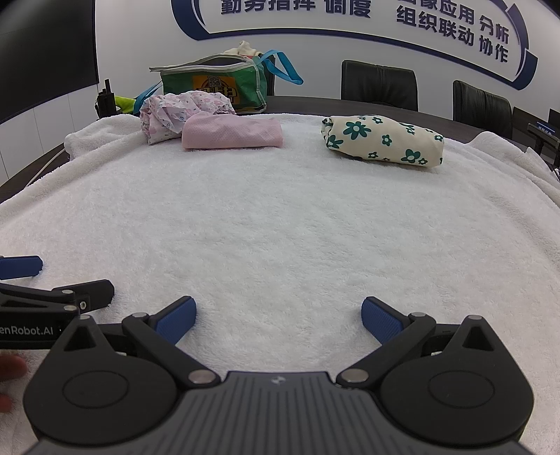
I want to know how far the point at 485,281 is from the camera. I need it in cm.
15.6 cm.
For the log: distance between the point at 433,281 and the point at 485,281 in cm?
5.2 cm.
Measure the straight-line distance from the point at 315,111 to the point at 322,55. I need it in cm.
189.7 cm.
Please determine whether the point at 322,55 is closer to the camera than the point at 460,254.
No.
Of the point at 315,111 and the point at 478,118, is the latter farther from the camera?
Yes.
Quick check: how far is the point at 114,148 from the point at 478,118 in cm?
158.2 cm.
